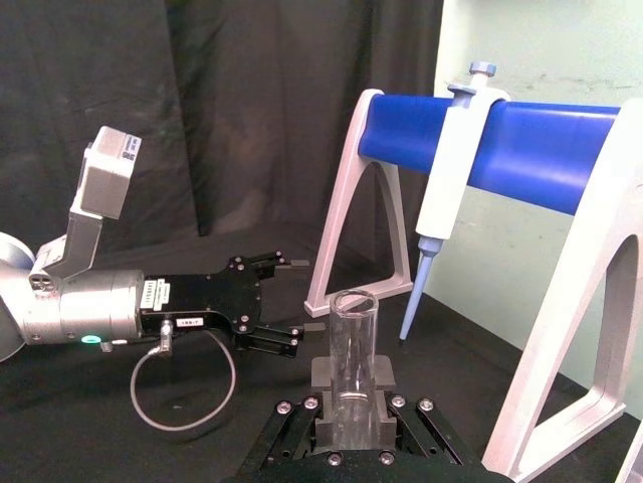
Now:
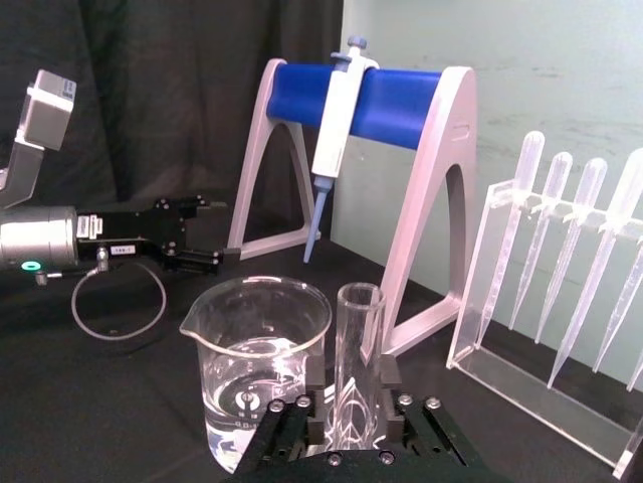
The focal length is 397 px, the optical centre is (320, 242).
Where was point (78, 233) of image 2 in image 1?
[142, 303]
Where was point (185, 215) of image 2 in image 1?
[261, 276]
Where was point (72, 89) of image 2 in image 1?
[136, 146]
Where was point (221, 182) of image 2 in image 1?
[302, 218]
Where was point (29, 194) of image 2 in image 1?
[89, 265]
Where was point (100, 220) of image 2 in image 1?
[168, 286]
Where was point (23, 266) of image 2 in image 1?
[83, 339]
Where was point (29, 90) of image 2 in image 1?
[86, 152]
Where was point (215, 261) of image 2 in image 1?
[294, 341]
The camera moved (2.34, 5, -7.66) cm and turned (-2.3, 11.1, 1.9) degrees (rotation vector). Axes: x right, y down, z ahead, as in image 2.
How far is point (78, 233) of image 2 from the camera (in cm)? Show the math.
In image 1: (142, 303)
Lens distortion: small
Corrected for the turn = (142, 303) rotated by (2.3, -11.1, -1.9) degrees = (43, 301)
Shift in y = 301 − 233 = 68 px
Pixels from centre = 301 − 242 = 59 px
Depth = (focal length × move down − pixels from centre × move ahead) / shift = (397 × 5 − 59 × (-7.66)) / 68 = (1985 − (-451.94)) / 68 = 2436.94 / 68 = 35.8 cm
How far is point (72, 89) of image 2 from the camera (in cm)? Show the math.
In image 1: (136, 146)
Lens distortion: small
Corrected for the turn = (136, 146) rotated by (2.3, -11.1, -1.9) degrees = (25, 124)
Shift in x = 25 − 72 = -47 px
Pixels from centre = 25 − 320 = -295 px
Depth = (focal length × move right − pixels from centre × move ahead) / shift = (397 × 2.34 − (-295) × (-7.66)) / (-47) = (928.98 − 2259.7) / (-47) = -1330.72 / (-47) = 28.3 cm
